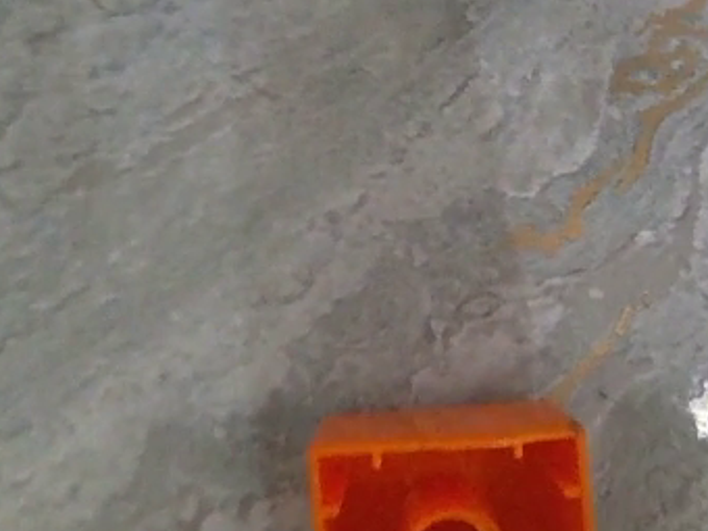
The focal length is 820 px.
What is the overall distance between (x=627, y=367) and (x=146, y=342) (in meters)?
0.067

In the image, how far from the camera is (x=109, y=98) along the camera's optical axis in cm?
11.7

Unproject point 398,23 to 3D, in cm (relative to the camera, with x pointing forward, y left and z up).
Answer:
(11.4, -0.6, 3.3)

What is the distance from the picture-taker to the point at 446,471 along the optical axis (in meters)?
0.104

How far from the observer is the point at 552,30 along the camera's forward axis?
113 mm

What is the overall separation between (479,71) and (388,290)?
33 millimetres

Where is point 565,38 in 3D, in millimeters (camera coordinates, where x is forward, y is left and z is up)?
(113, -30, 32)

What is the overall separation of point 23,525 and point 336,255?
5.8 cm

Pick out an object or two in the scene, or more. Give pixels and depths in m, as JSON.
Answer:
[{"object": "marbled table", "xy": [182, 109], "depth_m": 0.116}]

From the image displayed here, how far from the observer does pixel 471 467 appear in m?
0.104

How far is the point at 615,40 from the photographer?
112 mm

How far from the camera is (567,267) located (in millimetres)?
113

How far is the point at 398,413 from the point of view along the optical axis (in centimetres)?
11.0

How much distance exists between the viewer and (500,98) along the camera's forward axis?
113 millimetres

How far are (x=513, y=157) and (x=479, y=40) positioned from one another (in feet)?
0.055
